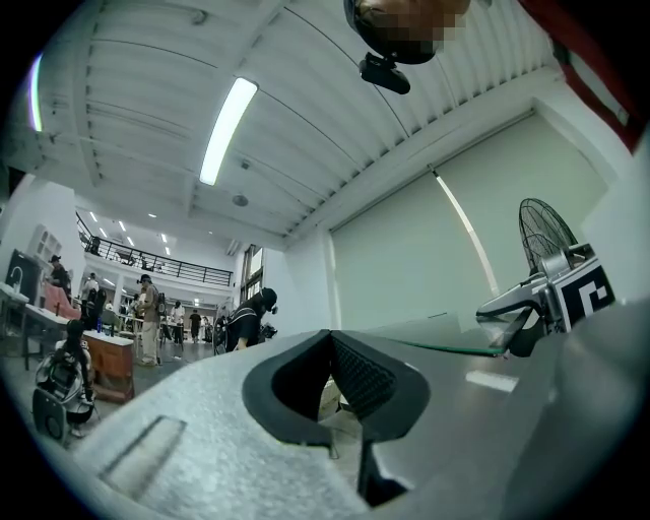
how far is it the surface at <238, 172> to the surface at <349, 235> Answer: about 6 feet
How far away does the surface at <391, 295> sit from the point where this was shot? Answer: about 5 feet
Depth of the surface at <326, 268> from the viewer? Answer: about 7 feet
i need the depth for the surface at <191, 272> Answer: about 14 feet
the depth at the surface at <290, 219>? Answer: about 9 feet
So how far away from us is the surface at <443, 203> in this picture? Answer: about 4 feet
